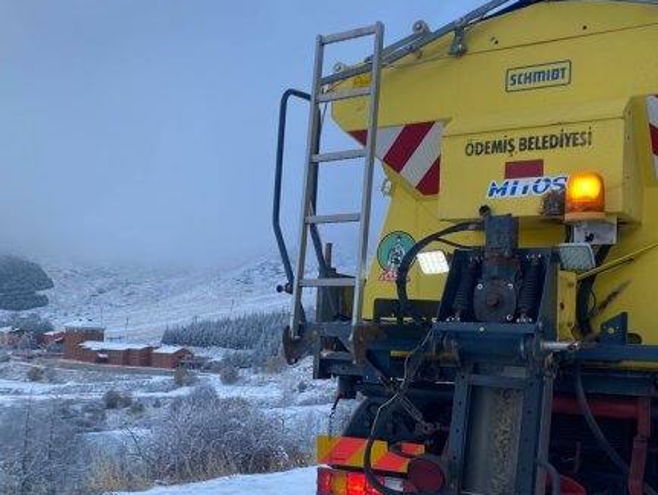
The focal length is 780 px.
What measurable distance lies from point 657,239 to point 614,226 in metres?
0.33

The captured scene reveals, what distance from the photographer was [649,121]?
3.93 metres

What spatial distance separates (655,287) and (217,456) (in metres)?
7.24

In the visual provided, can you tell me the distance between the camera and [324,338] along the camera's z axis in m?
4.26

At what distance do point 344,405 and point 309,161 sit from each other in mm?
13168

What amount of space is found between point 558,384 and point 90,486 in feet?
20.1

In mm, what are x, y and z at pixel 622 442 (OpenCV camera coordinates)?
(1463, 980, 3948)

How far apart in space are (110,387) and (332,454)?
1097 inches

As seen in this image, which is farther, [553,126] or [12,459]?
[12,459]

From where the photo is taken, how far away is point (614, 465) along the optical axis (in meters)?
3.91

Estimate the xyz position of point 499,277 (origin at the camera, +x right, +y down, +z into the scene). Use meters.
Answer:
(0.76, 0.14, 3.54)

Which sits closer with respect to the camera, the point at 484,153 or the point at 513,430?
the point at 513,430

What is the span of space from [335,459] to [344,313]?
903 mm

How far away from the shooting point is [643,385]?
354 cm

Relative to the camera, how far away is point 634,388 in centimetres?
355

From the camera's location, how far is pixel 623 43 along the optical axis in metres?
4.07

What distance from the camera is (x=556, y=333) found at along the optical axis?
342 cm

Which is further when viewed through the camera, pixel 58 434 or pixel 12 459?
pixel 58 434

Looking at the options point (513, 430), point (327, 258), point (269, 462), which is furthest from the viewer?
point (269, 462)

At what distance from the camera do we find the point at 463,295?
3.65 metres

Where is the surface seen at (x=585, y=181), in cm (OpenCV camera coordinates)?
(117, -30, 372)

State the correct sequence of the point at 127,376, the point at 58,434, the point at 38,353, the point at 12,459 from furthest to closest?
the point at 38,353, the point at 127,376, the point at 58,434, the point at 12,459

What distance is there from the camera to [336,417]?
13.5 meters
